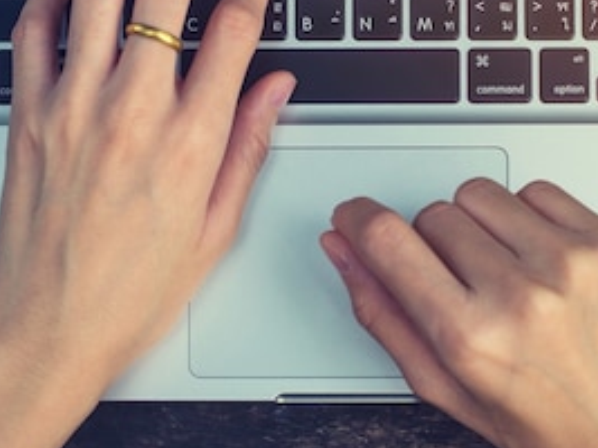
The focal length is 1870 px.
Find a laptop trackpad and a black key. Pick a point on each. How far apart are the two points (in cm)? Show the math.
Laptop trackpad: at (292, 265), depth ≈ 61.6 cm
Black key: at (366, 75), depth ≈ 61.8 cm
Gap across the image ≈ 6.7 cm
Depth gap = 61.8 - 61.6 = 0.2 cm
Distance = √(gap across the image² + depth gap²) = √(6.7² + 0.2²) = 6.7 cm
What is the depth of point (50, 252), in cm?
59.0
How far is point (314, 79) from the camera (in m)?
0.618
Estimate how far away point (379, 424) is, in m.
0.651
